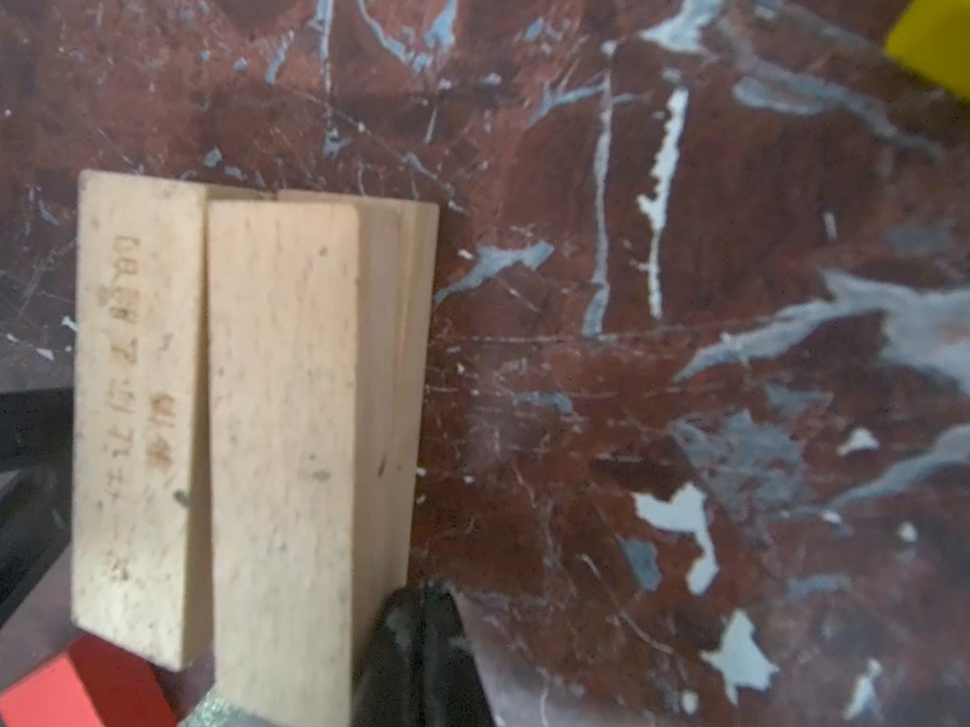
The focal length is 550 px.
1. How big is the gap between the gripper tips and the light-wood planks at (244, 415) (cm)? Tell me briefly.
Something like 4.4 centimetres.
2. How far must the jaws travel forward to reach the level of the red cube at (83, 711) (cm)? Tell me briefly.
0.9 centimetres or so.
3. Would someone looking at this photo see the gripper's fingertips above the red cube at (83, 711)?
Yes.
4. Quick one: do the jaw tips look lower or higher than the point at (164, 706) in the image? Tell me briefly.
In the image, the jaw tips appear higher than the point at (164, 706).
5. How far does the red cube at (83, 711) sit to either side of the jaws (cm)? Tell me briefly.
From here, 7.1 centimetres to the left.
